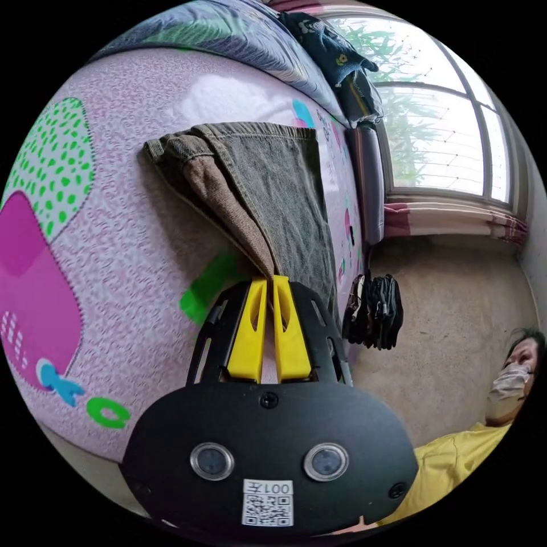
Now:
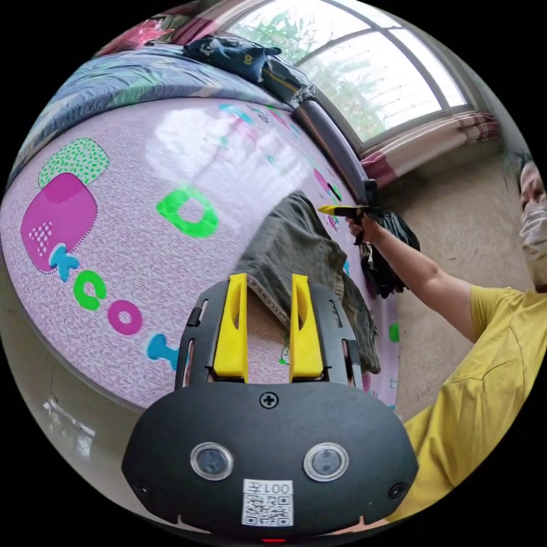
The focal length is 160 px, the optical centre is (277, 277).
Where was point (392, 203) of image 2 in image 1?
[393, 253]
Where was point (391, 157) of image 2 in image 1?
[414, 215]
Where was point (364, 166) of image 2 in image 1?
[385, 211]
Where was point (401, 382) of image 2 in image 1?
hidden
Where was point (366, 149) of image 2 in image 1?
[394, 194]
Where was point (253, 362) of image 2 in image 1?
hidden
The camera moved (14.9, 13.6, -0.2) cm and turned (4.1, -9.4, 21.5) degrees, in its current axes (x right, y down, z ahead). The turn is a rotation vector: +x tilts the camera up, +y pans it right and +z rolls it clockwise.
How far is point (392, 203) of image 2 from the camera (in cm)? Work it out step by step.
Match in image 1: (393, 253)
Lens distortion: too large to triangulate
Depth by eye ≈ 154.6 cm
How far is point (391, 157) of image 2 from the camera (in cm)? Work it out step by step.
Match in image 1: (414, 215)
Lens distortion: too large to triangulate
Depth by eye ≈ 113.2 cm
